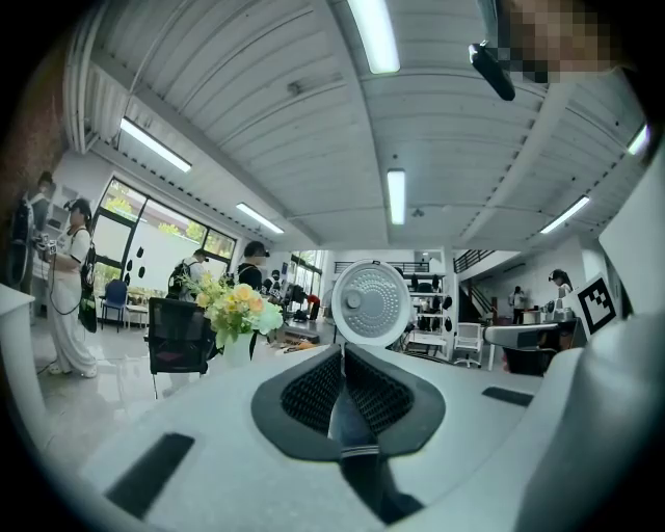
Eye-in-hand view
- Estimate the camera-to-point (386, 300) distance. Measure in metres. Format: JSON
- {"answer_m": 0.47}
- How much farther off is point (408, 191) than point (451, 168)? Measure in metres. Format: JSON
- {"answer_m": 0.61}
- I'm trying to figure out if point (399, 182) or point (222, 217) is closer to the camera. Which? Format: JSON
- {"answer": "point (399, 182)"}
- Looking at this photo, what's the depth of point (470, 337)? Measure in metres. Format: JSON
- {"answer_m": 2.17}
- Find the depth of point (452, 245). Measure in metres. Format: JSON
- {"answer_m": 3.32}
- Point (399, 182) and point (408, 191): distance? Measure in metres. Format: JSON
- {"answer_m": 0.74}
